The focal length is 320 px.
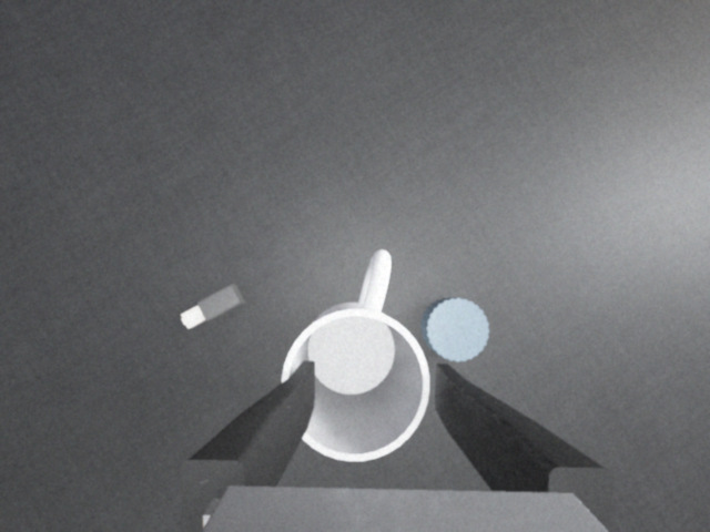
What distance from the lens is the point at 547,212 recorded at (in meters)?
0.26

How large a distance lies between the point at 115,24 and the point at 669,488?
57.1cm

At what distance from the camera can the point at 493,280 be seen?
25.1 cm

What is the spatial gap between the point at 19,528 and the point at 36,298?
163mm

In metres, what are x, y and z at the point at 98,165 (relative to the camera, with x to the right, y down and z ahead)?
(-0.201, -0.078, 0.247)

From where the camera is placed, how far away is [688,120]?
0.27m

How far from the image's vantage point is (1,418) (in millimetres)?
230

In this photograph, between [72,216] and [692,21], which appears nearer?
[72,216]

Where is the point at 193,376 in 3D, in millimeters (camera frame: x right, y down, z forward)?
(-121, 83, 237)

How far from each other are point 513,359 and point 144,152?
1.089 feet

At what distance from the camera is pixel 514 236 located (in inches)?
10.03

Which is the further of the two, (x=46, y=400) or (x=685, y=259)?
(x=685, y=259)

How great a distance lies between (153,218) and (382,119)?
0.20 metres

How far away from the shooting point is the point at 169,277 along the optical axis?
0.795 feet

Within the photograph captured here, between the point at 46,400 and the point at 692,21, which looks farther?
the point at 692,21

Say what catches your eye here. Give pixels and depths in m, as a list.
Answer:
- plug (213, 306): 0.230 m
- cap (455, 328): 0.228 m
- mug (362, 375): 0.238 m

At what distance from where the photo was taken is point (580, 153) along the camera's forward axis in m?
0.26

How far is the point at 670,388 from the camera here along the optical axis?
0.25m
